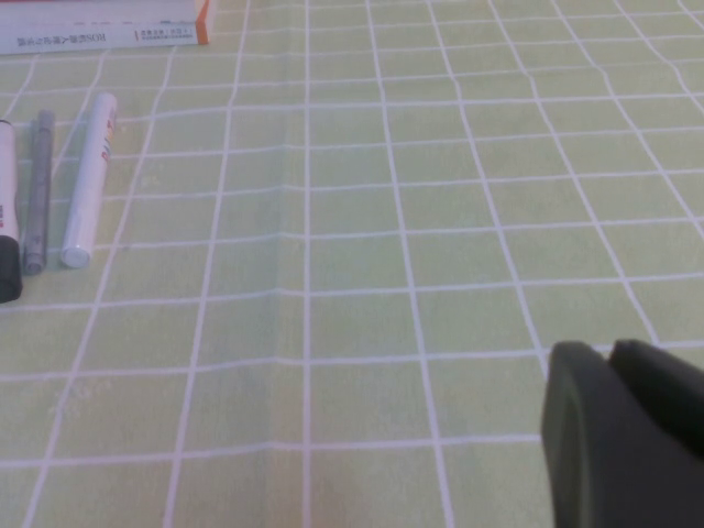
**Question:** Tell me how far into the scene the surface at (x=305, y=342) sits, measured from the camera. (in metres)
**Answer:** 0.281 m

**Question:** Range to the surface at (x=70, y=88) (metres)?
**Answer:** 0.443 m

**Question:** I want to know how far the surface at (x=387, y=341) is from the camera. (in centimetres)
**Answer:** 28.0 cm

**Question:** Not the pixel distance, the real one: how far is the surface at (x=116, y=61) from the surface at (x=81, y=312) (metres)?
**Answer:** 0.243 m

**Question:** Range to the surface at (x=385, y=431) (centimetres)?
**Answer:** 24.9 cm

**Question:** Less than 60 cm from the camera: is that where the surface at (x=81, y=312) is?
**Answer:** yes

